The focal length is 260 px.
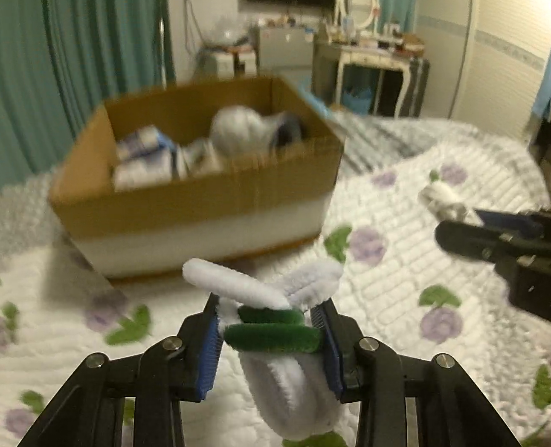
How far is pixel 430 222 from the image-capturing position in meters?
0.279

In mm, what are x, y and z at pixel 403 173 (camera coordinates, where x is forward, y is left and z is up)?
(327, -176, 69)

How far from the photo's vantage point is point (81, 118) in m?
1.415

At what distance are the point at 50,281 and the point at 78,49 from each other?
1.910 meters

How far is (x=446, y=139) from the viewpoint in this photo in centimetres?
35.9

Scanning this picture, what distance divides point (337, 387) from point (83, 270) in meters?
0.241

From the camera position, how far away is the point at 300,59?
149.3cm

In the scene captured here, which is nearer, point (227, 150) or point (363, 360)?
point (363, 360)

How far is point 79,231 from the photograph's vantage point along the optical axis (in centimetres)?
15.0

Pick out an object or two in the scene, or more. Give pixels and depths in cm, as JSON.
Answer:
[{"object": "cardboard box", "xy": [202, 214], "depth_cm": 17.4}]

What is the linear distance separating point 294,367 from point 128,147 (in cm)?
28.6

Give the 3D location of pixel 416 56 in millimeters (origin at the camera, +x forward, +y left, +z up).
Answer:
(1675, -1211, 1428)

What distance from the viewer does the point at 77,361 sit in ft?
0.486

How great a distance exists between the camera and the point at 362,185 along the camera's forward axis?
1.023 ft

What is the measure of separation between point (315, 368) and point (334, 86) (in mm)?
2031

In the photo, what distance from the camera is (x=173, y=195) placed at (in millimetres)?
155

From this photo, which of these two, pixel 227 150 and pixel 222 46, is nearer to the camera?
pixel 227 150

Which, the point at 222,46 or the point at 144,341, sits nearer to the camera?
the point at 144,341
